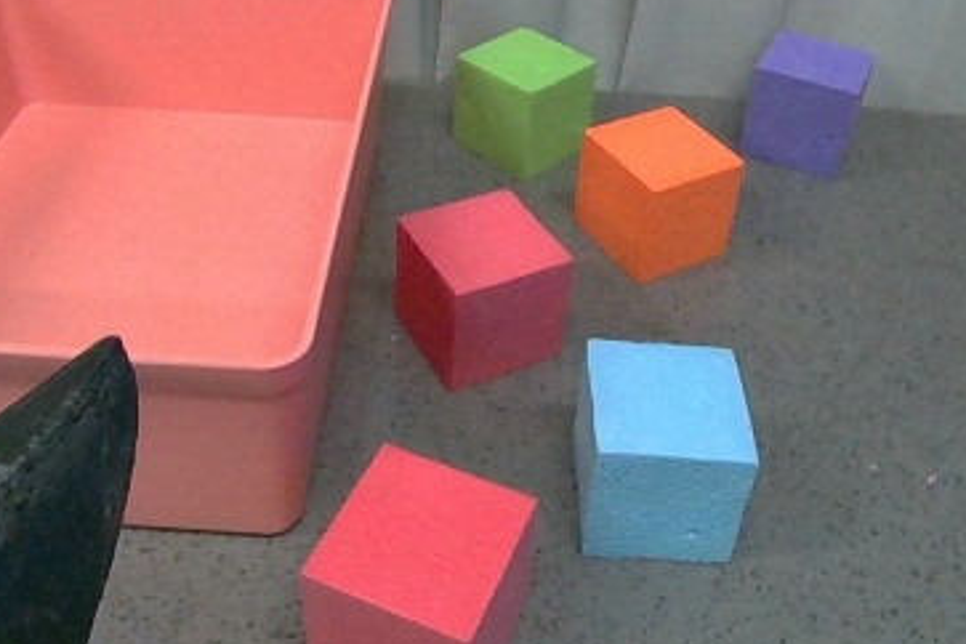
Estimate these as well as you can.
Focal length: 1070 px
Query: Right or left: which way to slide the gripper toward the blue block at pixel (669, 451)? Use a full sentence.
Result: The blue block at pixel (669, 451) is positioned to the gripper's right.
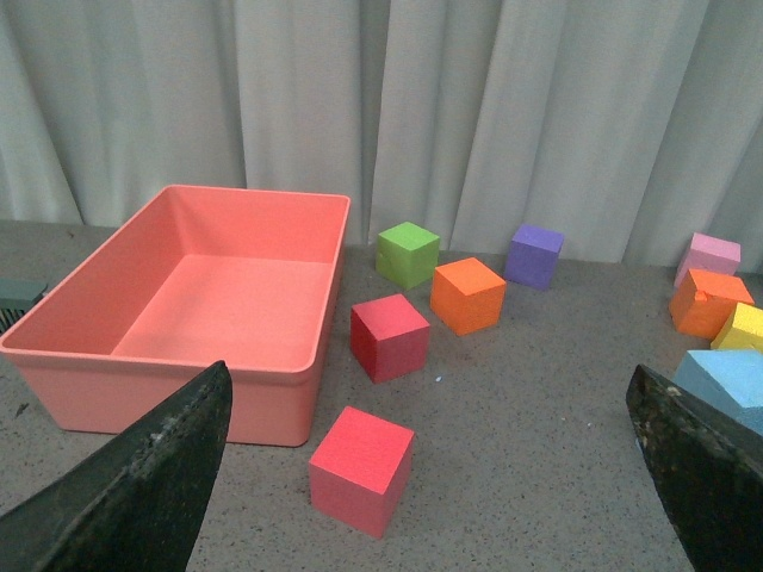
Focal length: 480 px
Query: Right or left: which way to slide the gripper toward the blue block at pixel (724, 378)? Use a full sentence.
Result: The blue block at pixel (724, 378) is positioned to the gripper's right.
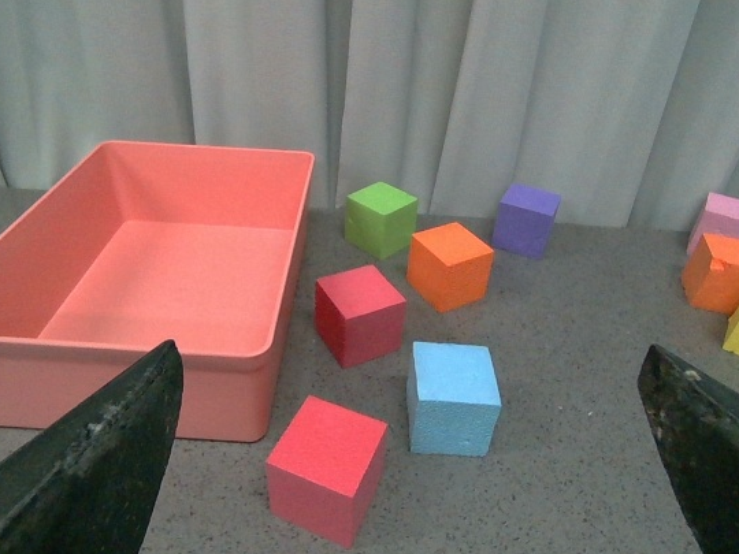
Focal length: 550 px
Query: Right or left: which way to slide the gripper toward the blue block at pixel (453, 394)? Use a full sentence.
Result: The blue block at pixel (453, 394) is positioned to the gripper's right.
